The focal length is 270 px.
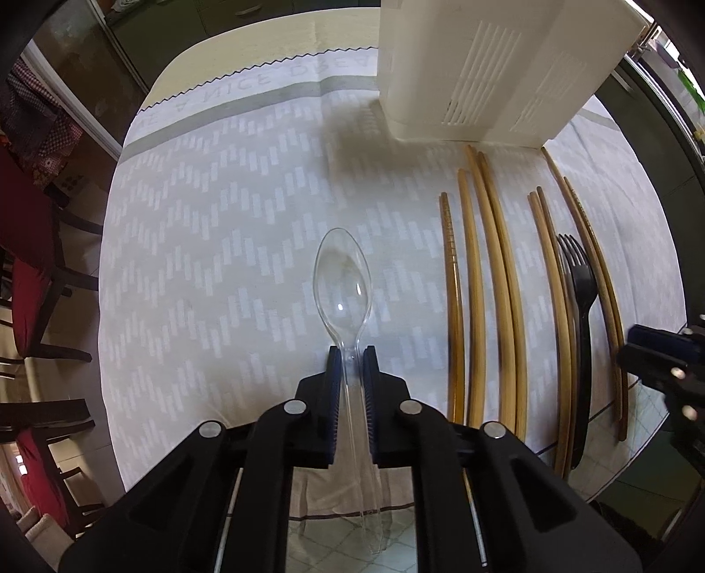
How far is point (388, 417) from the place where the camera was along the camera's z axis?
0.252ft

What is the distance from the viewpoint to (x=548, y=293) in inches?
5.33

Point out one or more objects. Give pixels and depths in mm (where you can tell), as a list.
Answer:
- tabletop (220, 247): 142 mm
- clear spoon (343, 282)

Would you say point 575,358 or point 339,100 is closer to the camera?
point 575,358

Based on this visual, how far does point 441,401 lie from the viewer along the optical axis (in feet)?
0.41

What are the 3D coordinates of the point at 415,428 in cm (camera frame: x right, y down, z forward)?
(1.9, 4.0, 6.9)

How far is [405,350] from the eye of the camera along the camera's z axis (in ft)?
0.43

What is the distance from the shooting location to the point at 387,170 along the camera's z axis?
15.0cm

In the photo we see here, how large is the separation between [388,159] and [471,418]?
155 millimetres

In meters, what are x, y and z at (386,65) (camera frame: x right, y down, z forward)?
(0.021, -0.129, 0.115)

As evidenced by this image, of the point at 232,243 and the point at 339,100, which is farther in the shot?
the point at 339,100

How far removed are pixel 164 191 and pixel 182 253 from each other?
58 millimetres

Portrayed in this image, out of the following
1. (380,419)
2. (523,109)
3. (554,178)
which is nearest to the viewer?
(380,419)

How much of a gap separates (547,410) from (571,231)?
0.12 m

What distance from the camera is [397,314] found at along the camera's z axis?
0.439 ft

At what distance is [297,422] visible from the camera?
0.07m

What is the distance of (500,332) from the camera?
131mm

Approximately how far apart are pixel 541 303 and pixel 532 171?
0.326 feet
